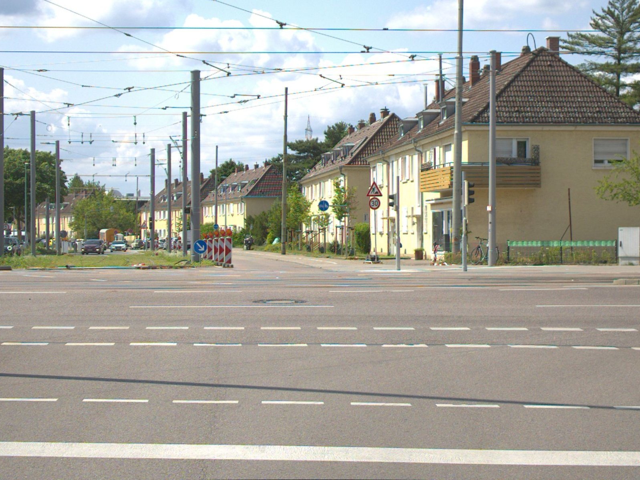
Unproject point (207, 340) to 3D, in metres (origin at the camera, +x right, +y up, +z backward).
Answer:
(-1.30, -1.15, -15.74)

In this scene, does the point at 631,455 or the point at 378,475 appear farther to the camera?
the point at 631,455

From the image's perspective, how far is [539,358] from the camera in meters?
14.4

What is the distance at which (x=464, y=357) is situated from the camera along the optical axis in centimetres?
1450

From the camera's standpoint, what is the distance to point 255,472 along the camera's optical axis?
8219 mm

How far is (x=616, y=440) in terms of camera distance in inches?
381

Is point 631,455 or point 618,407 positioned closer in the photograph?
point 631,455

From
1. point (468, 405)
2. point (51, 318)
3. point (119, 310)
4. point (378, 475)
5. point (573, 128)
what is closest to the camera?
point (378, 475)

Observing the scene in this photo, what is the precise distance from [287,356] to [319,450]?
5.29 m

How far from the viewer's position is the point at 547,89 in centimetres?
6450

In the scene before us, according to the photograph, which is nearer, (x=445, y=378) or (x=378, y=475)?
(x=378, y=475)

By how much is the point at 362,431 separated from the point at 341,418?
0.55m

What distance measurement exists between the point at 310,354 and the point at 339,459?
594cm

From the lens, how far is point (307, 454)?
8.76 meters

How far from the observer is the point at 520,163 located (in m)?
62.1

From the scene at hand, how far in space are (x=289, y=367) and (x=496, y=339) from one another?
3.54 m

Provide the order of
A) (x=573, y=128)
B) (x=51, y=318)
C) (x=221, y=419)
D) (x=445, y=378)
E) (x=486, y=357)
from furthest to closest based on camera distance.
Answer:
(x=573, y=128) > (x=51, y=318) > (x=486, y=357) > (x=445, y=378) > (x=221, y=419)

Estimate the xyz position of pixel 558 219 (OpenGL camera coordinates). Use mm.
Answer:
(10988, 934, -63393)

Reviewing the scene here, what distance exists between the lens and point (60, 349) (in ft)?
48.9

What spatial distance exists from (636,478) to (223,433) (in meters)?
2.89

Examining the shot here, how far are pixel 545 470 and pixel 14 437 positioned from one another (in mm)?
3549

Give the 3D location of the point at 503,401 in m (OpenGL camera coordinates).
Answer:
(1.54, -1.34, -11.48)

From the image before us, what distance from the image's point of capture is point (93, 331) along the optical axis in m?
16.6
